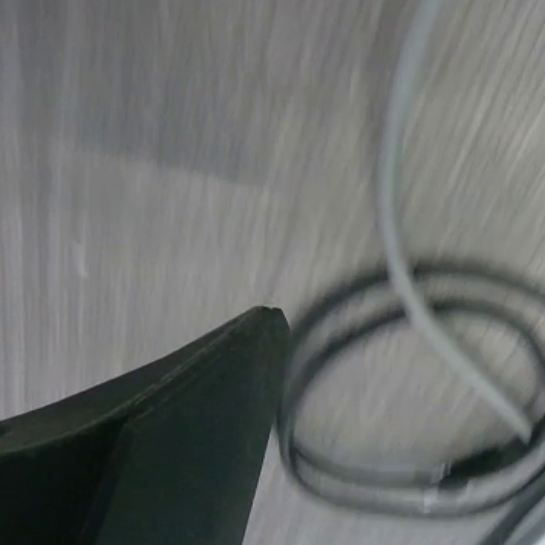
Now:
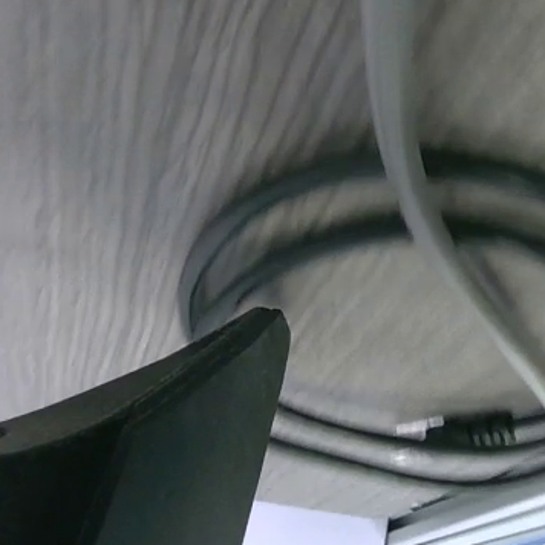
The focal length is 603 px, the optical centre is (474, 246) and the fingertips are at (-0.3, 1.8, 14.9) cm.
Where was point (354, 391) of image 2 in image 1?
[385, 450]
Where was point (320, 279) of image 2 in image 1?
[356, 361]
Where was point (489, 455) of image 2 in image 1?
[487, 479]
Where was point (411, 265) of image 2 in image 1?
[410, 340]
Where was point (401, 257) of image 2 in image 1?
[404, 335]
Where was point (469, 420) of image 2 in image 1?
[468, 457]
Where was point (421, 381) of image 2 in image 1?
[429, 433]
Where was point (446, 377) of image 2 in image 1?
[445, 425]
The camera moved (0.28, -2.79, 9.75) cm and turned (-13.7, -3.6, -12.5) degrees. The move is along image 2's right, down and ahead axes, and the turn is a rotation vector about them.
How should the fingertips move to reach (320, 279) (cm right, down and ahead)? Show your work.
In image 1: (356, 361)
Lens distortion: small
With the camera's turn undone = (356, 361) rotated by (13.7, 3.6, 12.5) degrees = (390, 193)
Disparity in y = 193 - 279 = -86 px
Pixels from centre = 193 - 246 = -53 px
Depth = (focal length × move down - pixels from centre × move ahead) / disparity = (603 × (-2.79) - (-53) × 9.75) / (-86) = (-1682.37 - (-516.75)) / (-86) = -1165.62 / (-86) = 13.6 cm
Right of the camera = (x - centre x) × depth / focal length = (320 - 474) × 13.6 / 603 = -3.5 cm
Down from the camera = (y - centre y) × depth / focal length = (279 - 246) × 13.6 / 603 = 0.7 cm
From the fingertips = (right, down, depth) - fingertips = (-3.5, 0.7, 13.6) - (-0.3, 1.8, 14.9) = (-3.2, -1.1, -1.3) cm
Is that point where the fingertips would close? maybe
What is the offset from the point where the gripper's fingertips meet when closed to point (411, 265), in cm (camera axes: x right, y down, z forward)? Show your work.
In image 1: (410, 340)
Lens distortion: small
With the camera's turn undone = (410, 340) rotated by (13.7, 3.6, 12.5) degrees = (445, 184)
Disparity in y = 184 - 265 = -81 px
Pixels from centre = 184 - 246 = -62 px
Depth = (focal length × move down - pixels from centre × move ahead) / disparity = (603 × (-2.79) - (-62) × 9.75) / (-81) = (-1682.37 - (-604.5)) / (-81) = -1077.87 / (-81) = 13.3 cm
Right of the camera = (x - centre x) × depth / focal length = (411 - 474) × 13.3 / 603 = -1.4 cm
Down from the camera = (y - centre y) × depth / focal length = (265 - 246) × 13.3 / 603 = 0.4 cm
From the fingertips = (right, down, depth) - fingertips = (-1.4, 0.4, 13.3) - (-0.3, 1.8, 14.9) = (-1.1, -1.4, -1.6) cm
Is that point where the fingertips would close? no
